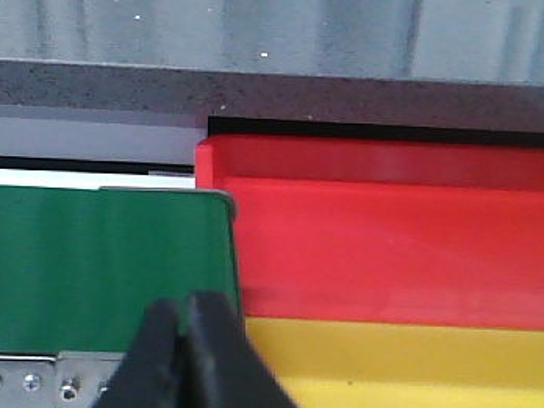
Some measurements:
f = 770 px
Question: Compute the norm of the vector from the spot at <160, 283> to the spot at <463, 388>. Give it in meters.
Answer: 0.169 m

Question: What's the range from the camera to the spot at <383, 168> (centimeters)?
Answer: 63.2 cm

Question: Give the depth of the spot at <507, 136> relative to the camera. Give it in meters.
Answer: 0.641 m

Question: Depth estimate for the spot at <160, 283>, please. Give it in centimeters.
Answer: 35.7 cm

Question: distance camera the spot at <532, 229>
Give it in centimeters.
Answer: 59.1 cm

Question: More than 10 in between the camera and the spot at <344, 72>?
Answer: Yes

